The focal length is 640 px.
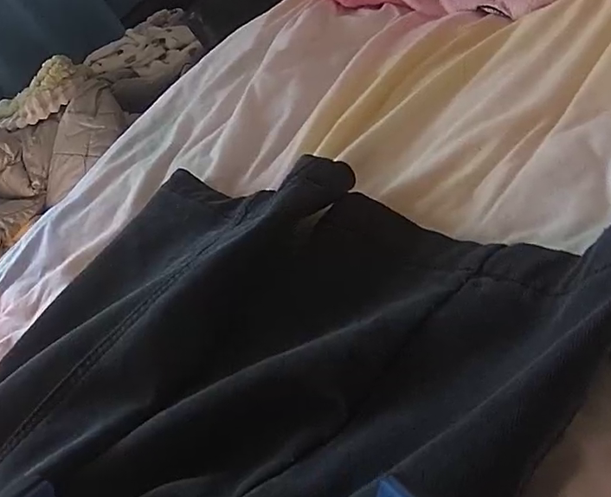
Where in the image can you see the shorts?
(315, 330)

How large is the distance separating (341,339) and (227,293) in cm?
8.7

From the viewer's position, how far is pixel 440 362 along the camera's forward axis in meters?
0.259

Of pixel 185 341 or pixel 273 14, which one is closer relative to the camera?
pixel 185 341

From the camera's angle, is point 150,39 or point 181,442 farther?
point 150,39

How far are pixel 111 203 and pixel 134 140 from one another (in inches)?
3.91

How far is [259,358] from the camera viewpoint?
32.4 centimetres

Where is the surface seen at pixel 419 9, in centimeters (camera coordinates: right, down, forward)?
(10.9, -22.2, 56.7)

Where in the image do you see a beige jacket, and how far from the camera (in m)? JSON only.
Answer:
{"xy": [21, 183], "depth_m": 1.218}

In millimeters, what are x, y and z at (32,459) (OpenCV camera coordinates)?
(-151, 116, 324)

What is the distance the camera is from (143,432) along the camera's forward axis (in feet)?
0.987

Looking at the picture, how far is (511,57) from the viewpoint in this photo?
16.67 inches

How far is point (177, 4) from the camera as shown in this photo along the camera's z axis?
5.547 ft

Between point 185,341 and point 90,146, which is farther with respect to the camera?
point 90,146

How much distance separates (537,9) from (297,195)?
0.272 m

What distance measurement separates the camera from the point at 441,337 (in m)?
0.266

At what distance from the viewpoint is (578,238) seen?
0.285m

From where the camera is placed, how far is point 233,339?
340 mm

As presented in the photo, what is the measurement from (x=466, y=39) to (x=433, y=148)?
14.1 cm
